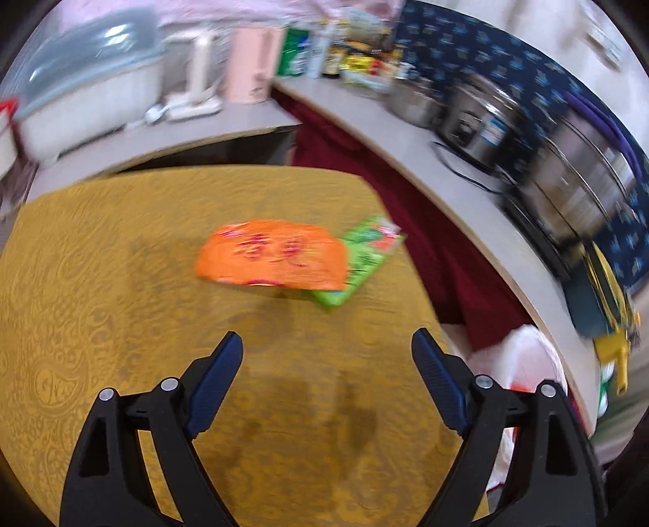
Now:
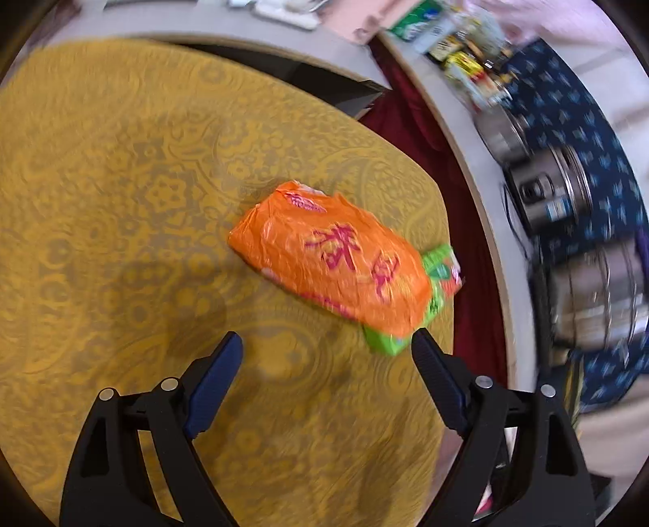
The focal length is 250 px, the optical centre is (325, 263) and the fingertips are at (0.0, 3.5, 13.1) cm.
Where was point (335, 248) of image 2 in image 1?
[254, 248]
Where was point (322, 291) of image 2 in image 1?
[255, 276]
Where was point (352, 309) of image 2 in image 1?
[280, 280]
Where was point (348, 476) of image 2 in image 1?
[348, 425]
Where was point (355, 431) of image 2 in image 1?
[338, 380]
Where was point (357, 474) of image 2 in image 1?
[356, 422]
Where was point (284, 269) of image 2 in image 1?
[227, 273]
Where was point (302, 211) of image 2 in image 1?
[232, 237]
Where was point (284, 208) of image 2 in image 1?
[220, 241]
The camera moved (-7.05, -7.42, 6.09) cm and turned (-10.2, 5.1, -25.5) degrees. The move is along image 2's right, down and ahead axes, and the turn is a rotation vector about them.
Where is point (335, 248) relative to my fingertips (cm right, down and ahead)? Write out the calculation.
Match in image 1: (254, 248)
Lens distortion: small
Corrected for the turn = (254, 248) rotated by (10.2, -5.1, 25.5) degrees = (251, 166)
Parallax in x = 251 - 335 = -84 px
Pixels from centre = 251 - 325 = -74 px
Depth = (focal length * move right - pixels from centre * move ahead) / parallax = (250 * (-7.05) - (-74) * 6.09) / (-84) = (-1762.5 - (-450.66)) / (-84) = -1311.84 / (-84) = 15.6 cm
Right of the camera = (x - centre x) * depth / focal length = (335 - 325) * 15.6 / 250 = 0.6 cm
Down from the camera = (y - centre y) * depth / focal length = (248 - 263) * 15.6 / 250 = -0.9 cm
Offset = (right, down, depth) - fingertips = (0.6, -0.9, 15.6) - (0.0, 3.5, 13.1) = (0.6, -4.4, 2.5) cm
Between the fingers? no
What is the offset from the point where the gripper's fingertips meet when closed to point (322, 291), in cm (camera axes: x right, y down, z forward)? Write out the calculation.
Match in image 1: (255, 276)
Lens distortion: small
Corrected for the turn = (255, 276) rotated by (10.2, -5.1, 25.5) degrees = (241, 194)
Parallax in y = 194 - 291 = -97 px
Pixels from centre = 194 - 263 = -69 px
Depth = (focal length * move down - pixels from centre * move ahead) / parallax = (250 * (-7.42) - (-69) * 6.09) / (-97) = (-1855 - (-420.21)) / (-97) = -1434.79 / (-97) = 14.8 cm
Right of the camera = (x - centre x) * depth / focal length = (322 - 325) * 14.8 / 250 = -0.2 cm
Down from the camera = (y - centre y) * depth / focal length = (291 - 263) * 14.8 / 250 = 1.7 cm
Offset = (right, down, depth) - fingertips = (-0.2, 1.7, 14.8) - (0.0, 3.5, 13.1) = (-0.2, -1.8, 1.7) cm
Between the fingers? no
